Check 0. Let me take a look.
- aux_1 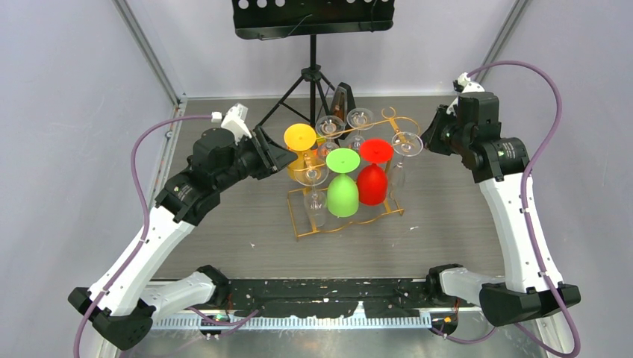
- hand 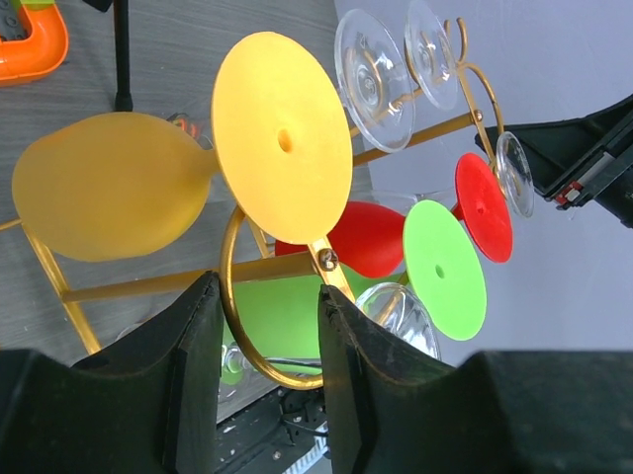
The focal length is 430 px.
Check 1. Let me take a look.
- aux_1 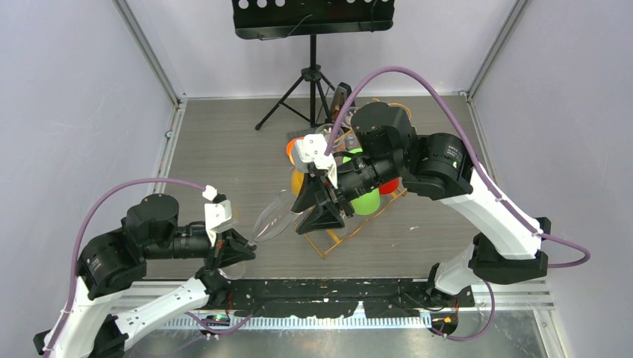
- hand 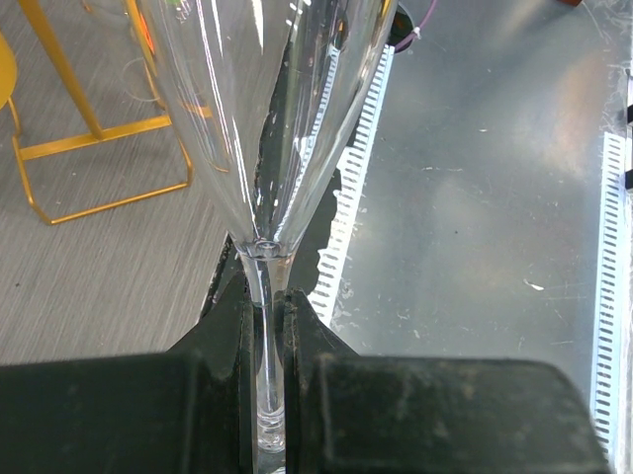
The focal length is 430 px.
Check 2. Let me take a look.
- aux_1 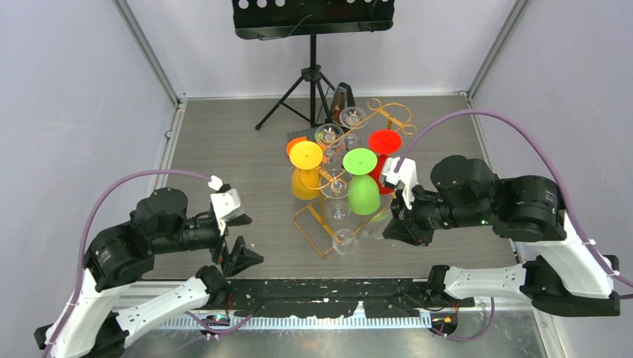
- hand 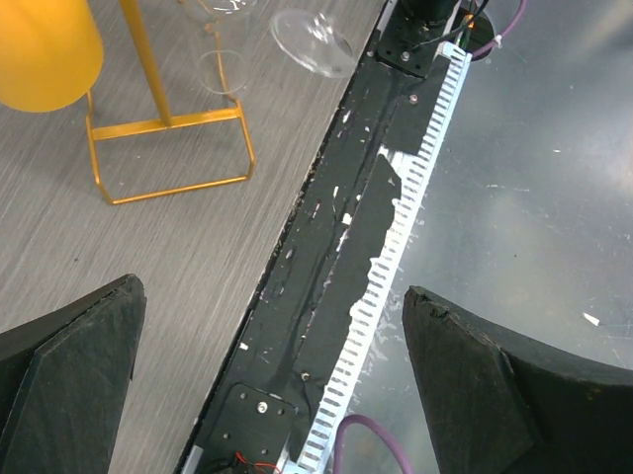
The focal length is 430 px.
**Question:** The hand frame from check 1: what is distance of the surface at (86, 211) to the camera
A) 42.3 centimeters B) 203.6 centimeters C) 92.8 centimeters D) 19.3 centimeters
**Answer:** A

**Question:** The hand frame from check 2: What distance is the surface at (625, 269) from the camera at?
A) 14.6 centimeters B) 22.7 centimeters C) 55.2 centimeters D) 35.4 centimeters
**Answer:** C

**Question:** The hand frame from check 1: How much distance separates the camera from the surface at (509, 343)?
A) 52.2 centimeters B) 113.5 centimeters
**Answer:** A

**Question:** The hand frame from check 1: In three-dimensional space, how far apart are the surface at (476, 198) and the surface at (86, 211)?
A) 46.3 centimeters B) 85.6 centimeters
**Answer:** A

